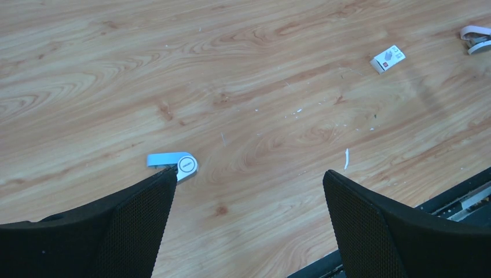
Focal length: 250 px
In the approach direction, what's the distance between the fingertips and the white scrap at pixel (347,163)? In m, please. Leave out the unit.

0.146

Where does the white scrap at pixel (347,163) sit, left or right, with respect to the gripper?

right

